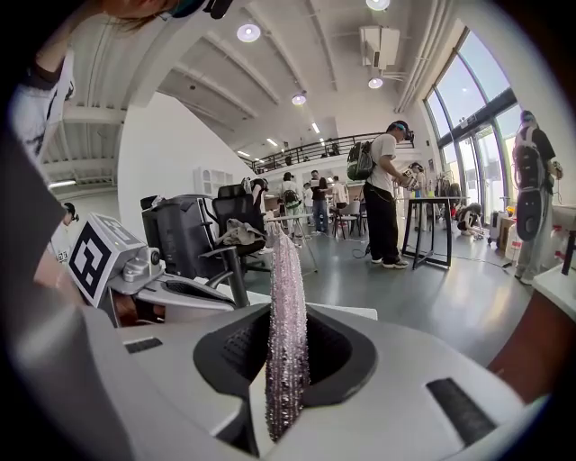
The spot at pixel (x=291, y=108) has a depth from the camera of 4.35 m.
The z-distance from the camera to the spot at pixel (x=398, y=266) is 1.20 m.
The vector from the spot at pixel (x=291, y=108) to the spot at pixel (x=280, y=122) has a length of 0.77 m.
Between the spot at pixel (x=325, y=234) and the spot at pixel (x=280, y=122), the greater distance from the camera belongs to the spot at pixel (x=280, y=122).
The depth of the spot at pixel (x=191, y=187) is 2.26 m.
Seen from the camera, the spot at pixel (x=319, y=119) lies further off than the spot at pixel (x=203, y=175) by about 2.17 m.
